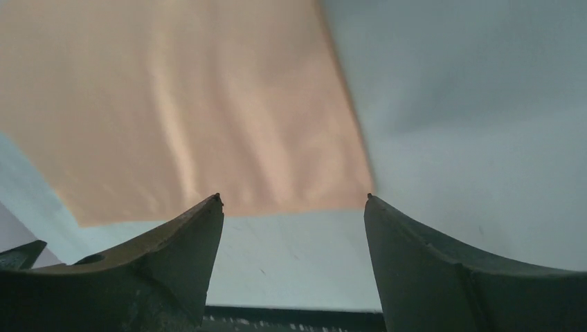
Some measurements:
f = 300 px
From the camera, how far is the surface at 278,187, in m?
Approx. 0.235 meters.
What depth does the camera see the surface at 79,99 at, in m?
Approx. 0.295 meters.
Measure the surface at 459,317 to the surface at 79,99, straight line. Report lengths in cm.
Approx. 35.6 centimeters.
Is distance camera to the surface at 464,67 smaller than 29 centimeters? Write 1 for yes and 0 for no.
1
